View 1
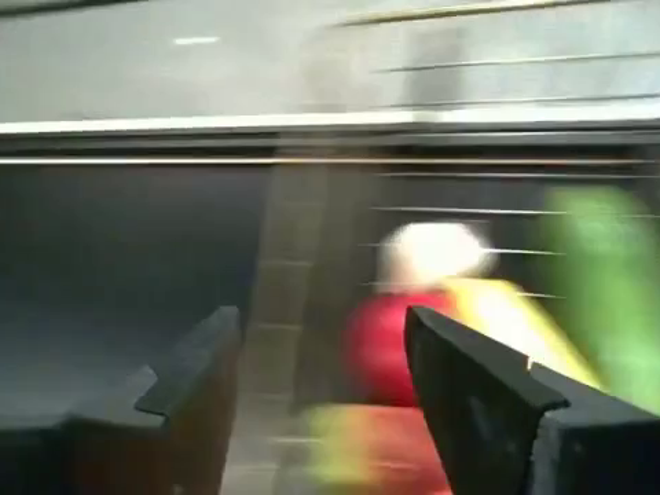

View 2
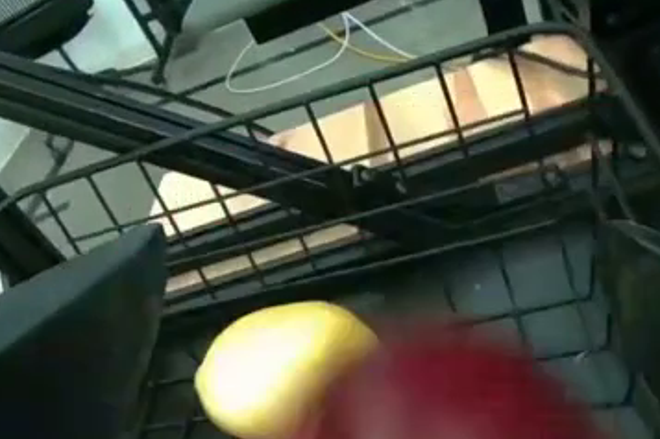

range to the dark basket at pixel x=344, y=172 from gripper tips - 0.18 meters.
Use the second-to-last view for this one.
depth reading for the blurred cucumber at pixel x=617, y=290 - 0.24 meters.
